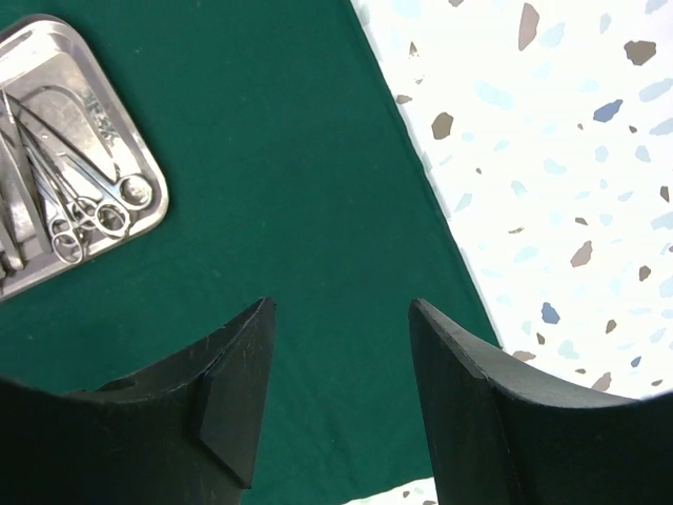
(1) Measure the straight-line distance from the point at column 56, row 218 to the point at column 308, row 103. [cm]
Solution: They're about 23 centimeters apart.
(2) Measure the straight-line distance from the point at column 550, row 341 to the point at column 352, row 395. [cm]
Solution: They're about 17 centimeters apart.
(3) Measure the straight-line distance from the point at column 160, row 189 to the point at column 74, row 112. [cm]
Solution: They're about 9 centimeters apart.
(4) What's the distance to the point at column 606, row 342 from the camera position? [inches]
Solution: Roughly 13 inches from the viewpoint.
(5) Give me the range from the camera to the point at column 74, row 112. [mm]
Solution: 311 millimeters from the camera.
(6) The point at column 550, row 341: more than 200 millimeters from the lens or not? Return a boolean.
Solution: true
